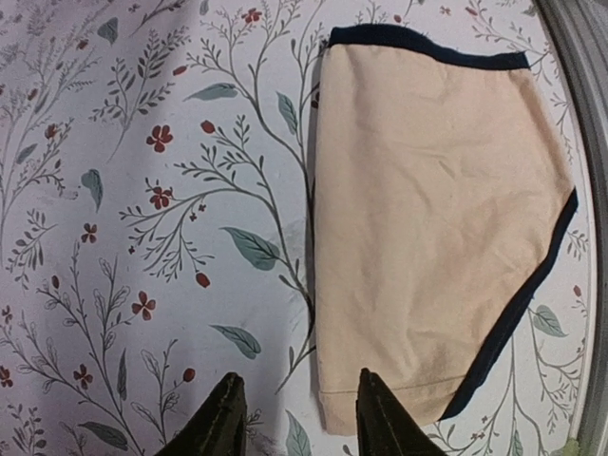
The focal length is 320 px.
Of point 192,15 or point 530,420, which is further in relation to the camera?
point 192,15

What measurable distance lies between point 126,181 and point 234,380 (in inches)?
5.16

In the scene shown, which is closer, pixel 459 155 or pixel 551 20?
pixel 459 155

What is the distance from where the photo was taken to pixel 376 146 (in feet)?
0.545

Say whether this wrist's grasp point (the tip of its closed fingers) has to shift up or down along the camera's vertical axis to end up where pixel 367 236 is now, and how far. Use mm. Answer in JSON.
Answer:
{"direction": "up", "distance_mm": 46}

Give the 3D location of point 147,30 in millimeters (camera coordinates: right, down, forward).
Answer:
(-110, -138, 187)

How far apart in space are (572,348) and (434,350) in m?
0.104

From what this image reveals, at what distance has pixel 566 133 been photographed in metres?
0.172

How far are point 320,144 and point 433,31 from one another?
0.415 ft

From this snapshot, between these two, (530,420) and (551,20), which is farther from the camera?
(551,20)

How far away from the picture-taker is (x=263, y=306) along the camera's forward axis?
151mm

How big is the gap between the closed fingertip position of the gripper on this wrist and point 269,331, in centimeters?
5.7

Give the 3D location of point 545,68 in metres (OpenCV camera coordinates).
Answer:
(0.190, -0.121, 0.183)

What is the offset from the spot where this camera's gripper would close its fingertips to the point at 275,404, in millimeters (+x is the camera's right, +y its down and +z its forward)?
(-13, 36, 48)

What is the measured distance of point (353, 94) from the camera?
6.79 inches

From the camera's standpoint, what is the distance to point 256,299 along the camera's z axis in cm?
15.2

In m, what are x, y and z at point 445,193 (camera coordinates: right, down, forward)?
(0.077, -0.016, 0.162)

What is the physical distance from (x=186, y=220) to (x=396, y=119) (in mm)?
126

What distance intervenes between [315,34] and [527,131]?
15.2 centimetres

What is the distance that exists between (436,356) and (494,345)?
0.115ft

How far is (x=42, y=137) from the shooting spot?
171 millimetres

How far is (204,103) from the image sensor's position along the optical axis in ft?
0.567

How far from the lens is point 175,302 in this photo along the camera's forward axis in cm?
15.1

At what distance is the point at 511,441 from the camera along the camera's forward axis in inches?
5.23

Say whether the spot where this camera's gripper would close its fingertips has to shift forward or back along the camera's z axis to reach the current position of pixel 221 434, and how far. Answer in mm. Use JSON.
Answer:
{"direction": "back", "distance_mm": 30}
